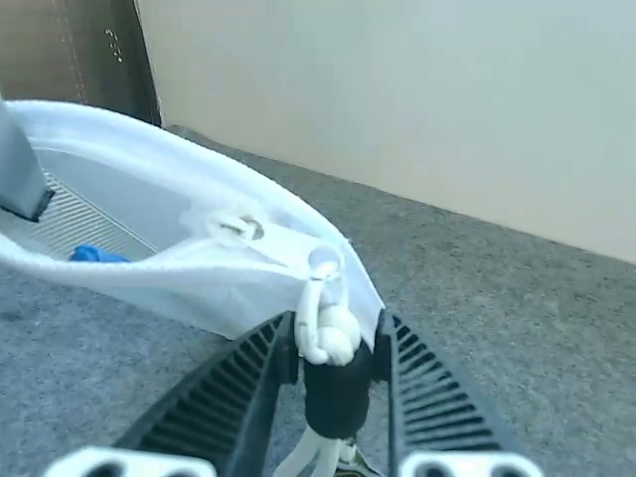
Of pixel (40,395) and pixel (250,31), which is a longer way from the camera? pixel (250,31)
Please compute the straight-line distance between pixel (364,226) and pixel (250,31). about 27.5 cm
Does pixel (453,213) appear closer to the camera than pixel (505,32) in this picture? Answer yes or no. no
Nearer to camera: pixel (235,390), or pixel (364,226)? pixel (235,390)
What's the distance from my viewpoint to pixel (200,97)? about 63.5 cm
